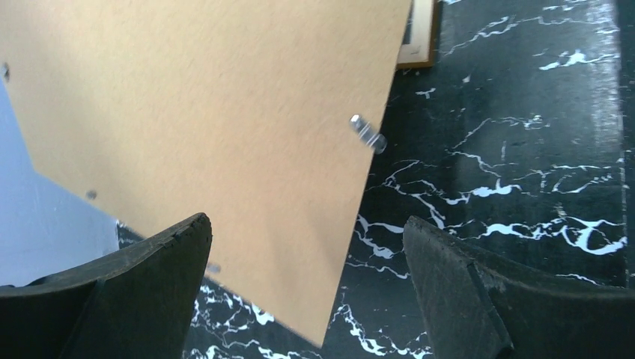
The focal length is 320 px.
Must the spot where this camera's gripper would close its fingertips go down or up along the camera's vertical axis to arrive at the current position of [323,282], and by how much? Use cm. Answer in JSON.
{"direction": "down", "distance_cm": 4.8}

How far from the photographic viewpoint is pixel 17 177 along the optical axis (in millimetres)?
492

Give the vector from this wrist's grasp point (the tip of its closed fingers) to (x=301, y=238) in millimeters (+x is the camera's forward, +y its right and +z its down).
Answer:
(58, -4, 18)

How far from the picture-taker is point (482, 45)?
0.27m

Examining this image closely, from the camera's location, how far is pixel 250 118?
0.622ft

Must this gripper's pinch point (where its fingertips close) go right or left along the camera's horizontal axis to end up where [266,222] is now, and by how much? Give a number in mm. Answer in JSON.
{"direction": "left", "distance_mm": 28}

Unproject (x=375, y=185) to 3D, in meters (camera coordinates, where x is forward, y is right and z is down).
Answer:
(0.327, 0.064, 0.003)

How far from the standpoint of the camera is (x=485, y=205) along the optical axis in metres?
0.28

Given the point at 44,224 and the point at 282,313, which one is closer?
the point at 282,313

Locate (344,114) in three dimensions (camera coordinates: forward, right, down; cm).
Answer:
(15.7, 1.6, -3.3)

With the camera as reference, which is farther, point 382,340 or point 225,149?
point 382,340

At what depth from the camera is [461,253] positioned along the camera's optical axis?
0.318 feet

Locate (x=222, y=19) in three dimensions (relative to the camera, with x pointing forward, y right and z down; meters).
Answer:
(0.173, -0.048, -0.088)

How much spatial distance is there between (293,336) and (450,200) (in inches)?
9.99

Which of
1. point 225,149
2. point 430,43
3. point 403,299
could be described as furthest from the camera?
point 403,299

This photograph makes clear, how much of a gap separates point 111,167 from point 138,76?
115mm

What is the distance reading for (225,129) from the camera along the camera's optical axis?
20.3 cm

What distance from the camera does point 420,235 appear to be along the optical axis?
0.417ft

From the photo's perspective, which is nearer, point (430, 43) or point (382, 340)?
point (430, 43)

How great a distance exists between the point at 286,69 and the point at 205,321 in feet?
1.46

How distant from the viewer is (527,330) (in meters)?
0.07

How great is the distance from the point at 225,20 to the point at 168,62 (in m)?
0.06

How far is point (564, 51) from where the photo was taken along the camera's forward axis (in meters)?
0.24

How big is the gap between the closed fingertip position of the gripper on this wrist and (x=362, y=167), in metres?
0.04

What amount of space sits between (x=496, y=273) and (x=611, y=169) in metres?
0.23

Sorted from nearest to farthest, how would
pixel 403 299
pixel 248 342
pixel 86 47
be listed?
1. pixel 86 47
2. pixel 403 299
3. pixel 248 342

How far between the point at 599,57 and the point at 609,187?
0.09 meters
